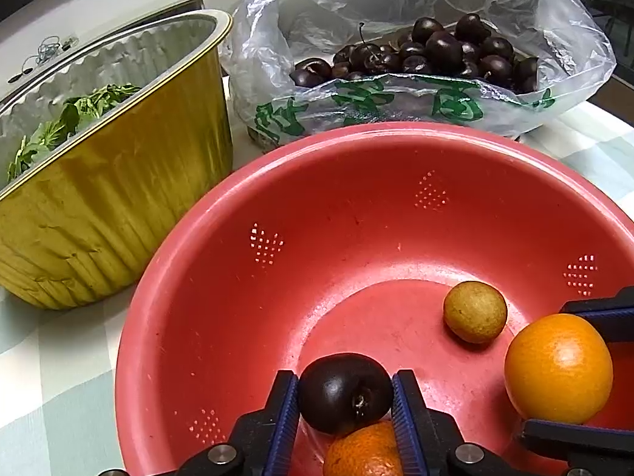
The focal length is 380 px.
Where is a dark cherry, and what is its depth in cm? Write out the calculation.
Location: (343, 390)
Edge pixels: (329, 355), (357, 427)
Apparent span = sqrt((357 - 329)^2 + (427 - 355)^2) = 77 px
Physical span ≈ 2.4 cm
Depth = focal length * physical span / apparent span = 380 * 2.4 / 77 = 11.8 cm
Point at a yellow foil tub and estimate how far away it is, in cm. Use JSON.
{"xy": [73, 231], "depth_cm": 14.1}
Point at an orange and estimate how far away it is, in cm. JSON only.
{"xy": [559, 363], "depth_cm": 9.7}
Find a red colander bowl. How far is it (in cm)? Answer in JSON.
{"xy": [336, 242], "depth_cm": 17.6}
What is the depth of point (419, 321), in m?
0.166
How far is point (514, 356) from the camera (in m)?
0.109
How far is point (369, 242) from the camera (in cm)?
18.0
